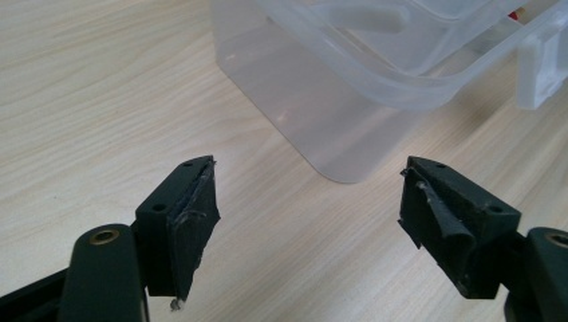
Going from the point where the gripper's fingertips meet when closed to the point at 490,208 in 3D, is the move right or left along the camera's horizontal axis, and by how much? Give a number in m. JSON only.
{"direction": "right", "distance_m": 0.040}

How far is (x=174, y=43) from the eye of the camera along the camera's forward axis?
26.1 centimetres

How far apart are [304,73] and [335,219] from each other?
97mm

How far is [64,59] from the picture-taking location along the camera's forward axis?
23.7 cm

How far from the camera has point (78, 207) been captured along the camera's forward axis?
7.11 inches

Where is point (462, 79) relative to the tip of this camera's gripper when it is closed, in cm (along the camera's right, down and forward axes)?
(7.0, -4.4, 1.5)

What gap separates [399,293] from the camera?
176 mm

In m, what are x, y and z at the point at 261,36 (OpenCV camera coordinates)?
(-0.014, -0.079, 0.184)

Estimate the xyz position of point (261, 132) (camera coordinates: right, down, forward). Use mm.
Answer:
(-17, -22, 224)

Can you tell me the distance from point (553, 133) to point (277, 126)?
25.1cm

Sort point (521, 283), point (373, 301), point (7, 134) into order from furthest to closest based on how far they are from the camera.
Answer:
point (7, 134) > point (373, 301) > point (521, 283)

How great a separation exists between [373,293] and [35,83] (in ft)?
0.938

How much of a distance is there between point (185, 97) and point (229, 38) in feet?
0.190

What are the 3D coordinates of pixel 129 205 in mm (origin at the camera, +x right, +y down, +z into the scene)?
(-99, 28, 185)

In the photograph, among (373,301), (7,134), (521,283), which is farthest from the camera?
(7,134)

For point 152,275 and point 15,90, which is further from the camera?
point 15,90

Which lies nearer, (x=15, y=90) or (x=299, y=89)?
(x=299, y=89)

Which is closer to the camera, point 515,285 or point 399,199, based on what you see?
point 515,285

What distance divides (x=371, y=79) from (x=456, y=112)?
0.592ft

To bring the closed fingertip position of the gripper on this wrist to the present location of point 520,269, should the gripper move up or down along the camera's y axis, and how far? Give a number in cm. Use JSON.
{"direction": "down", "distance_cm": 1.6}

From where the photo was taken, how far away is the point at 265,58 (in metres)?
0.193

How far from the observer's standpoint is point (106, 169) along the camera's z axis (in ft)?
0.638

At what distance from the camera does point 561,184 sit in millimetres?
233

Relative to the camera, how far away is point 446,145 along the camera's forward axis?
23.9 centimetres

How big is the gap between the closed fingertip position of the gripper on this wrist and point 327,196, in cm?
9.4

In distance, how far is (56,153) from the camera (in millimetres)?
196

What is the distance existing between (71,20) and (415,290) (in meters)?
0.352
